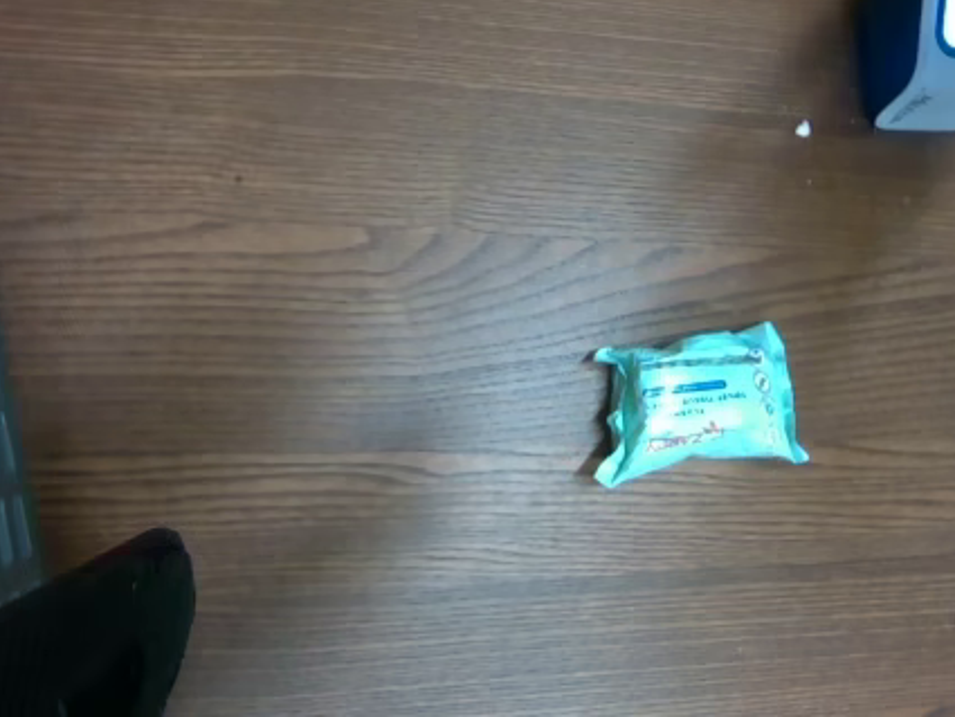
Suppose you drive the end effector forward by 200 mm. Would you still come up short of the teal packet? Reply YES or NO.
YES.

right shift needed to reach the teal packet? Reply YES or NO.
YES.

